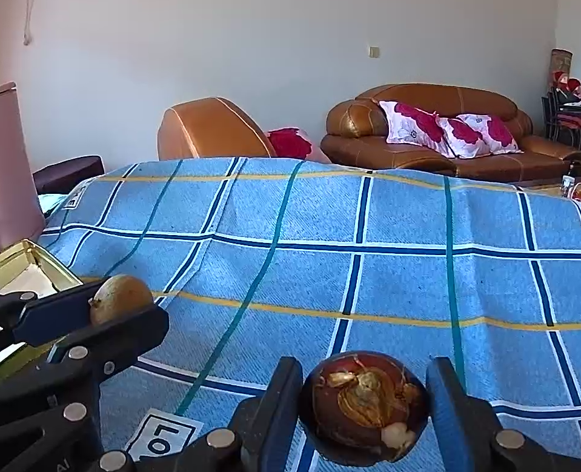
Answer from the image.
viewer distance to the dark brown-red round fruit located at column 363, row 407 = 9.6 centimeters.
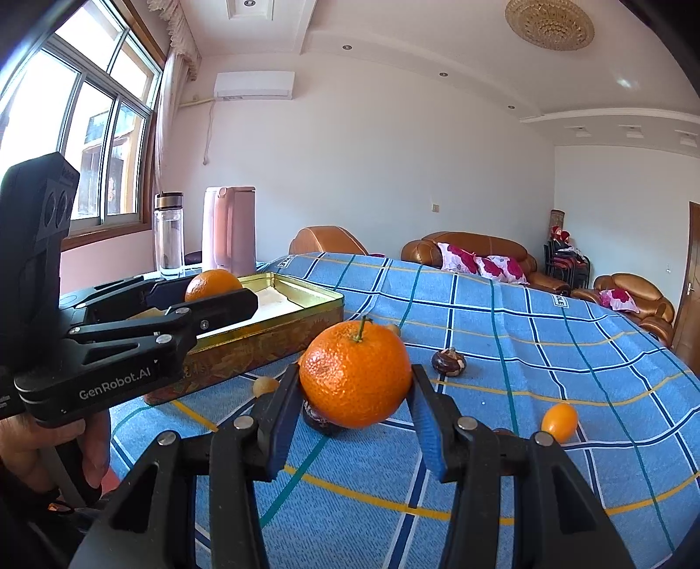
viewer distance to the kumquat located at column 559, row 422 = 15.9 centimeters.
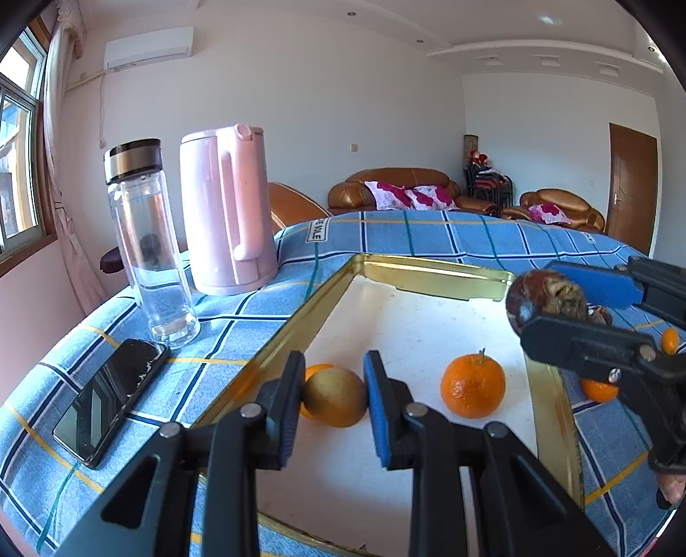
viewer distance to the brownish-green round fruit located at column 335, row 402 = 9.3 centimeters.
